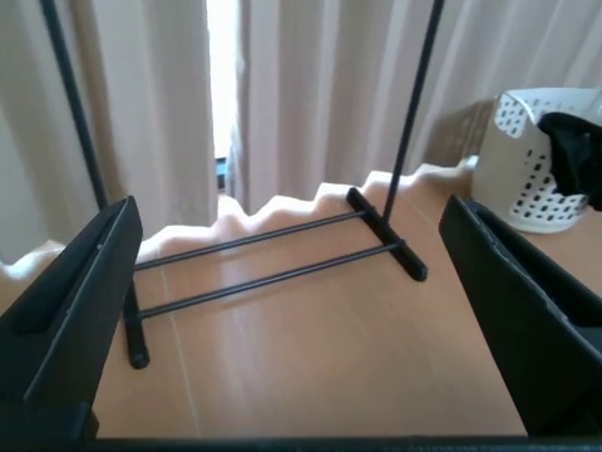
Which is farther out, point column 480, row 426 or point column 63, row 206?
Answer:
point column 63, row 206
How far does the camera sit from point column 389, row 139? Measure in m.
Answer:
roughly 1.413 meters
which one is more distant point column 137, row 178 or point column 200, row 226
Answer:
point column 200, row 226
